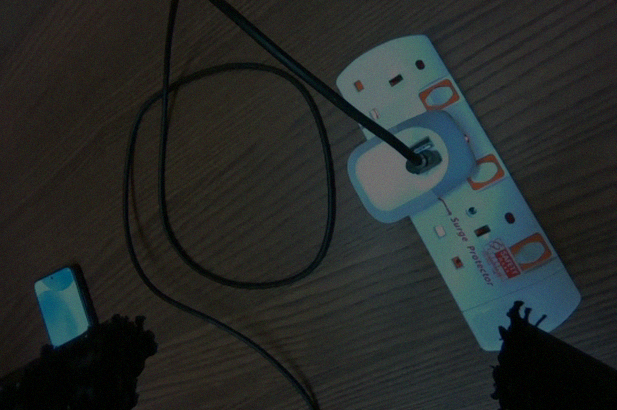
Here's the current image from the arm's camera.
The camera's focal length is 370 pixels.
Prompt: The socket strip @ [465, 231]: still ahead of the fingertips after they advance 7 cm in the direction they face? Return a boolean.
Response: true

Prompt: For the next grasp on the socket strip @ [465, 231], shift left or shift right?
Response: right

